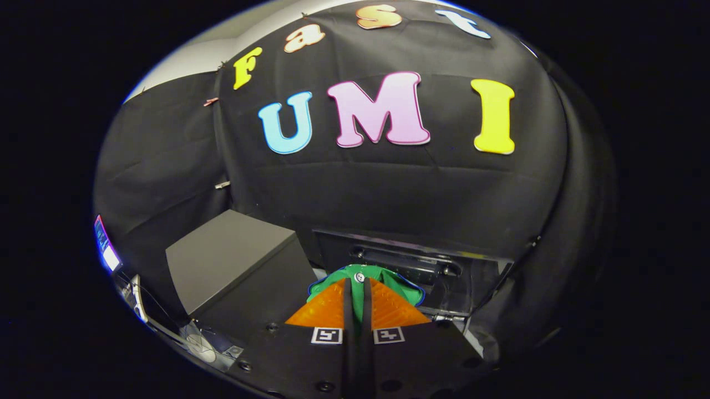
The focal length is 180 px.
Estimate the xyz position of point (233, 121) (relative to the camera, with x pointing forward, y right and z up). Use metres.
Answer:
(0.842, -0.830, 0.640)

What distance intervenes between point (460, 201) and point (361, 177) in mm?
430

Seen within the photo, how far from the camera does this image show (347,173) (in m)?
0.774

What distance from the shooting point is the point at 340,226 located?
0.936 metres

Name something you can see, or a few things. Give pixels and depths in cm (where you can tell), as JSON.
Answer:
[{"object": "green garment", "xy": [388, 277]}, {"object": "dark washing machine", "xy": [410, 263], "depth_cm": 29.3}, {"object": "grey box", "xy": [227, 257], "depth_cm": 29.3}]

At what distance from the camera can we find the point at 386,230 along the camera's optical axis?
853 mm

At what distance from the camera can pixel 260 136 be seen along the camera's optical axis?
0.830 meters

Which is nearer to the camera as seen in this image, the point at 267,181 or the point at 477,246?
the point at 477,246

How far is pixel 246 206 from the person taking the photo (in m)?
1.112

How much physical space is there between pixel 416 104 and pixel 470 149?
27.3 cm

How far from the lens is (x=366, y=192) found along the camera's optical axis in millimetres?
787

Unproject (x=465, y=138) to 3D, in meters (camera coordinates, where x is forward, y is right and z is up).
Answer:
(0.539, 0.385, 0.288)

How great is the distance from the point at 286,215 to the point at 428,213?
802 mm

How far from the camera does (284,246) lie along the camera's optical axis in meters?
0.344

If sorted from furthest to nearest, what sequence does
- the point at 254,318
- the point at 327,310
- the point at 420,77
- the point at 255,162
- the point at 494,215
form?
1. the point at 255,162
2. the point at 494,215
3. the point at 420,77
4. the point at 254,318
5. the point at 327,310

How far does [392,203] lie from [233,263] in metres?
0.647

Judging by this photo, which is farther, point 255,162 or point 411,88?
point 255,162

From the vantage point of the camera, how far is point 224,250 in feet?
1.039
